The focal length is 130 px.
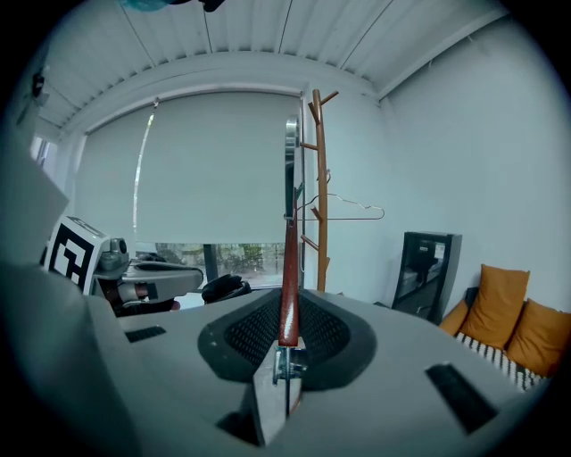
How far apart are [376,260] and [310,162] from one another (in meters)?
1.159

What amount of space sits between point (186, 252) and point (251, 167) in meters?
1.074

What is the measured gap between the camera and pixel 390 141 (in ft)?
3.937

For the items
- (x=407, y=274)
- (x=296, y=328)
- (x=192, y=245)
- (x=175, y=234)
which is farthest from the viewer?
(x=192, y=245)

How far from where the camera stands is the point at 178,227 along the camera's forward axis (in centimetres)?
105.2

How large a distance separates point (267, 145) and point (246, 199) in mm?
547

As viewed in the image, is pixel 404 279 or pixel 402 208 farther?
pixel 402 208

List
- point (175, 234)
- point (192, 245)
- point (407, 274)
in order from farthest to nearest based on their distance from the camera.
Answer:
point (192, 245)
point (175, 234)
point (407, 274)

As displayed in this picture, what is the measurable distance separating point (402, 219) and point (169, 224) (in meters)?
2.376

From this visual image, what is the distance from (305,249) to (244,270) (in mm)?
704

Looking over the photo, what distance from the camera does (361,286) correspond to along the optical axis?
120.1 cm

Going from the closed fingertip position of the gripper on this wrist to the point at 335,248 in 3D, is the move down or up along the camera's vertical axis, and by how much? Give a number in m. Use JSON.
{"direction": "down", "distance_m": 0.146}

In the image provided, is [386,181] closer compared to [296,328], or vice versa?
[296,328]

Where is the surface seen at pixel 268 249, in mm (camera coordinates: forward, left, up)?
(1453, 209, -268)

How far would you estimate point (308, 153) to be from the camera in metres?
1.137

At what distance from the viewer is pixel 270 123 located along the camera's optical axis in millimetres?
1147

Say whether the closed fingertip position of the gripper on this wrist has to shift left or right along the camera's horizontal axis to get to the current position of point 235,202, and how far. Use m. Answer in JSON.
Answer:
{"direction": "left", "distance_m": 0.455}

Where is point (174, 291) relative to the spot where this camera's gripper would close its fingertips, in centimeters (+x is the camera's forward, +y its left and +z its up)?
(0.4, 11.5, -1.8)

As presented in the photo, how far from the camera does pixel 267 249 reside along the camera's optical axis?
144.6 centimetres

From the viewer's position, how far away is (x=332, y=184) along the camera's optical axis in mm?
1058

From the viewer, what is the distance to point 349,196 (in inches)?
43.19

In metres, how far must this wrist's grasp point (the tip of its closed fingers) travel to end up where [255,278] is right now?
1.479

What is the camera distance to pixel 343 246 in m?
1.109

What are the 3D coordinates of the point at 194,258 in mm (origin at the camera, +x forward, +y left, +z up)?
(1199, 966, -343)

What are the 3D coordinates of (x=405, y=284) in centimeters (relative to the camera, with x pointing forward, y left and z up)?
(85.1, -97.1, -49.1)

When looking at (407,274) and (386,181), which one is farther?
(386,181)

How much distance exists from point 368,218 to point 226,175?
1371mm
